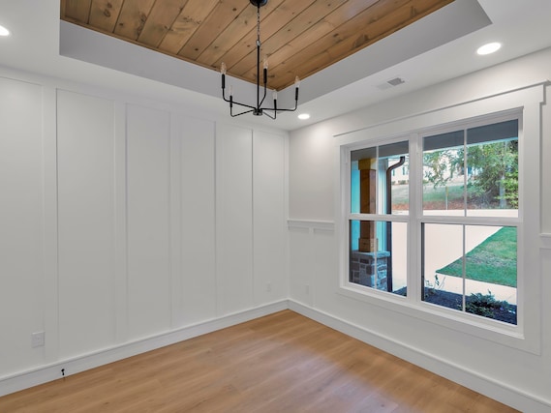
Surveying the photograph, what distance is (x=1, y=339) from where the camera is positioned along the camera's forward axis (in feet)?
7.39

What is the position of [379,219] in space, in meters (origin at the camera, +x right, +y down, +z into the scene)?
(1.11, 0.13, 3.02)

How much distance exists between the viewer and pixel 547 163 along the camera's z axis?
184 centimetres

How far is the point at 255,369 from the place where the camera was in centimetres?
254

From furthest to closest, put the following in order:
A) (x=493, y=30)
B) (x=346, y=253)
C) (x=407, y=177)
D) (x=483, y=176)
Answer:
(x=346, y=253) → (x=407, y=177) → (x=483, y=176) → (x=493, y=30)

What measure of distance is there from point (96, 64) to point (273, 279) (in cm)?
294

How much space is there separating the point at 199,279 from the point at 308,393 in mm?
1617

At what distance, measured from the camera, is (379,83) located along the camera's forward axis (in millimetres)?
2453

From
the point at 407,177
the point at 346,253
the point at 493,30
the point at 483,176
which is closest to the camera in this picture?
the point at 493,30

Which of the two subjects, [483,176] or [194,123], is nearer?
[483,176]

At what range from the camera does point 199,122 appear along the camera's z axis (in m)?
3.21

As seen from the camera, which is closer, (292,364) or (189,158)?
(292,364)

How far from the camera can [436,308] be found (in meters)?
2.50

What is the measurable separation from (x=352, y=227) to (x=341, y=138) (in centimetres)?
103

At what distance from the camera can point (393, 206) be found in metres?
2.89

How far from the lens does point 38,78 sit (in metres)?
2.37

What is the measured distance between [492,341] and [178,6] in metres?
3.25

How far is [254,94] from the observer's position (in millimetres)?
3128

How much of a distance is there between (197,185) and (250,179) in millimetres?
710

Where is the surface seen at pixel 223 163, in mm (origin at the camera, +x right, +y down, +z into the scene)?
(-606, -498, 3380)

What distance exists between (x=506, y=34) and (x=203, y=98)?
2.40m

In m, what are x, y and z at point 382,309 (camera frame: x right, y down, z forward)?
(1.09, 1.03, 2.85)

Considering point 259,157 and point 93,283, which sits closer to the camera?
point 93,283
